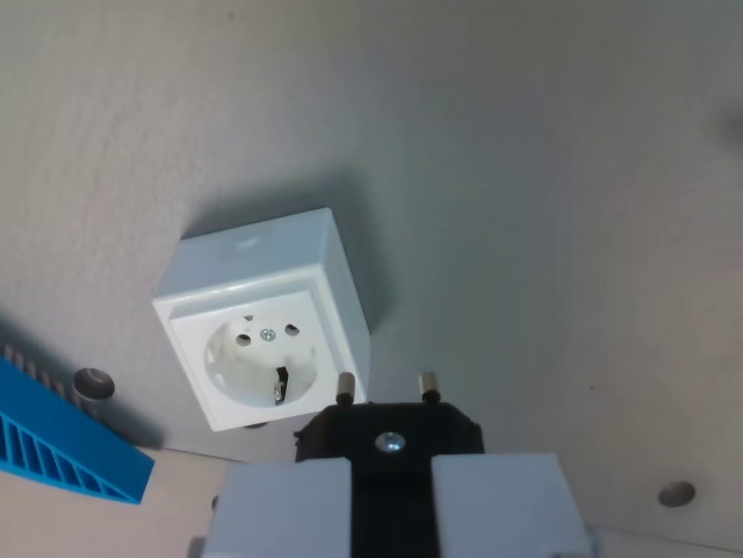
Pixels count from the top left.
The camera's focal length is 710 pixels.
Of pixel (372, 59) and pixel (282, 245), pixel (282, 245) is higher.
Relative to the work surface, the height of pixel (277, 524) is 19 centimetres.
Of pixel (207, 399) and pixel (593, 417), pixel (207, 399) is higher.
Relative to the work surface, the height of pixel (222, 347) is 4 centimetres.
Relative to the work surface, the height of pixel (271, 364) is 3 centimetres.
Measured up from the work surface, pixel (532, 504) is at 18 centimetres.
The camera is 25 centimetres above the work surface.
